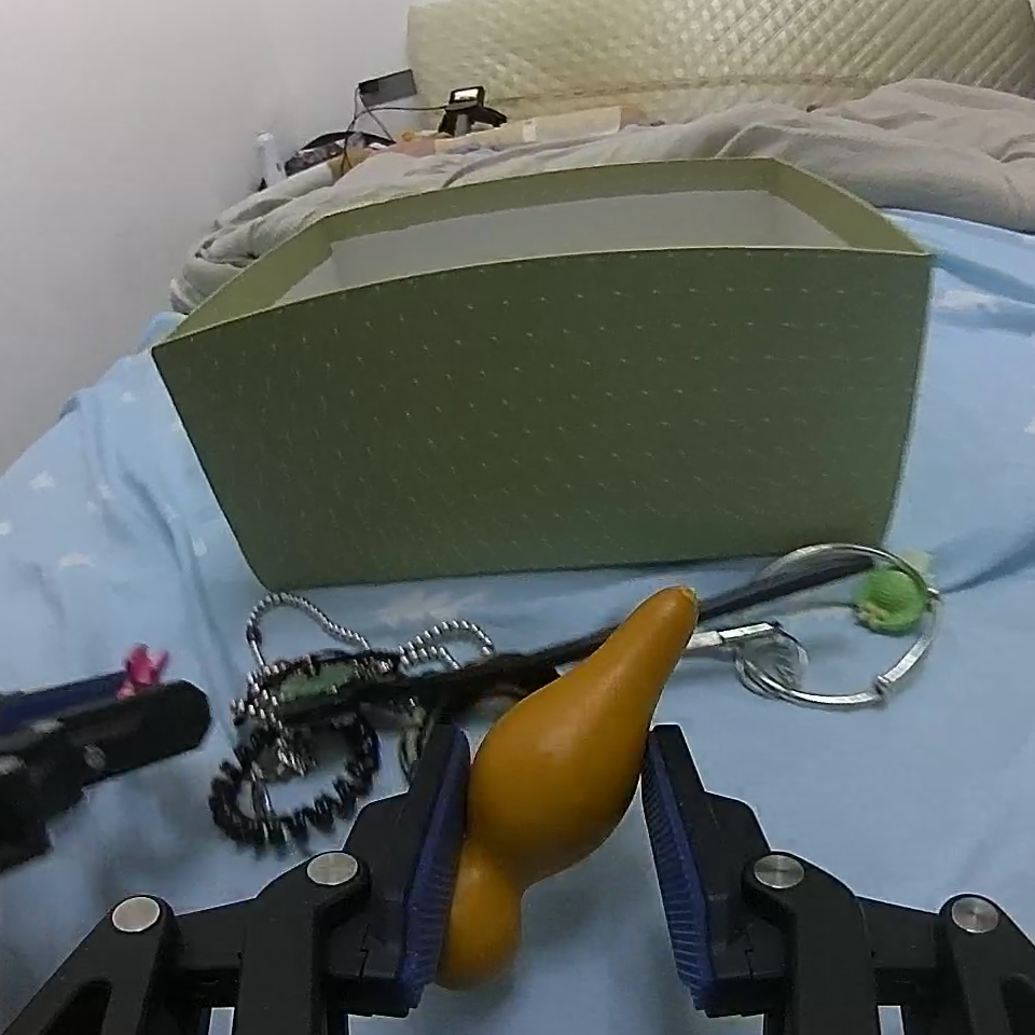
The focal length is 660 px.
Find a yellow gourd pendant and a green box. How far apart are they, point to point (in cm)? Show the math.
Yellow gourd pendant: pixel (566, 760), depth ~ 10.1 cm
Green box: pixel (555, 416), depth ~ 18.9 cm
Gap in the image plane ~ 7.5 cm
Depth gap = 18.9 - 10.1 = 8.8 cm
Straight-line distance = sqrt(gap in the image plane**2 + depth gap**2) = sqrt(7.5**2 + 8.8**2) = 11.6 cm
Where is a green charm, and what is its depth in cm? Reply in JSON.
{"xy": [891, 597], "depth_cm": 18.3}
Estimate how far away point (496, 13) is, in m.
1.250
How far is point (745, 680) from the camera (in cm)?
17.7
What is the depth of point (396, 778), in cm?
16.9
